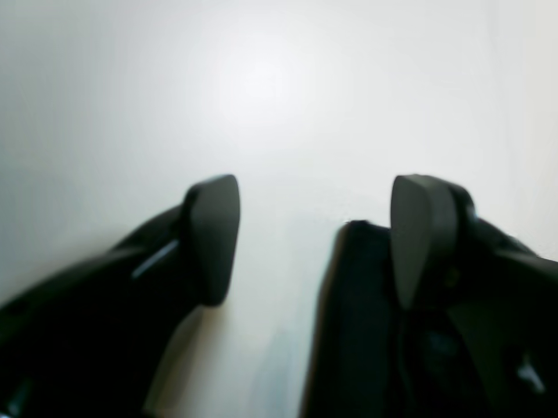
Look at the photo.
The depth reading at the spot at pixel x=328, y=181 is 8.9 inches.
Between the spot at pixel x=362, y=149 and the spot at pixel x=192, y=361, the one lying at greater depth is the spot at pixel x=362, y=149.
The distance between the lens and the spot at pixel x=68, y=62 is 6.7 inches.
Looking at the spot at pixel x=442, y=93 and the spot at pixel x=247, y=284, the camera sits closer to the spot at pixel x=247, y=284.
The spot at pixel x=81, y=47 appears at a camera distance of 6.8 inches.
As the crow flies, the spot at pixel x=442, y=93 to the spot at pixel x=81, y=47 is 10.6 inches.
